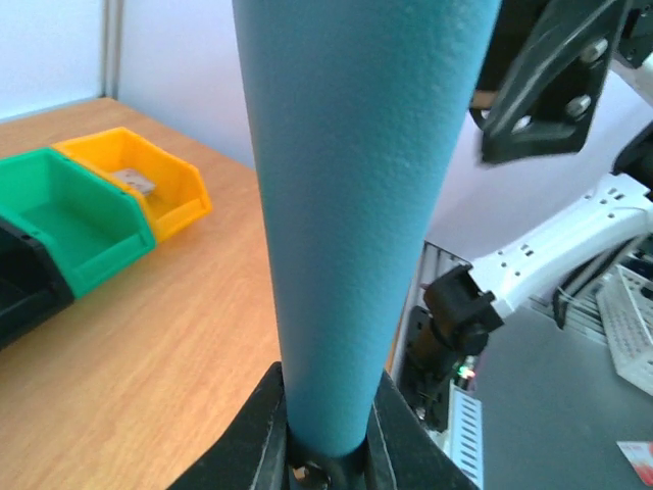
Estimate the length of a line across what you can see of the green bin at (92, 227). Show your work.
True size ≈ 18.3 cm
Edge pixels: (19, 155), (123, 268)
Size in the image = sqrt((123 - 19)^2 + (268 - 155)^2) = 154 px
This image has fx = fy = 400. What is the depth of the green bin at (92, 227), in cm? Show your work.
Depth = focal length * true size / size in the image = 400 * 18.3 / 154 = 47.5 cm
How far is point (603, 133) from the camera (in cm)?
61.9
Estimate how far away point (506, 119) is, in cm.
13.1
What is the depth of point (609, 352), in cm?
72.9
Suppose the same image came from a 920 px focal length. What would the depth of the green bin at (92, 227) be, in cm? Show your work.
Depth = focal length * true size / size in the image = 920 * 18.3 / 154 = 109.3 cm
